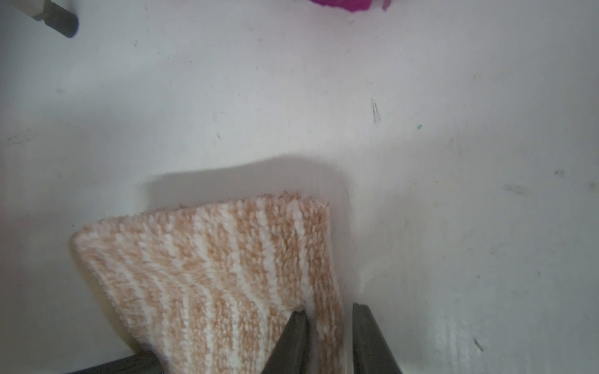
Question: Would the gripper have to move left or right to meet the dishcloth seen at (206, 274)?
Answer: Left.

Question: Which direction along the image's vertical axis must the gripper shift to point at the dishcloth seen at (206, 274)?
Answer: Up.

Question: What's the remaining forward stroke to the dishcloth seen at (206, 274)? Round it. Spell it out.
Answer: One centimetre.

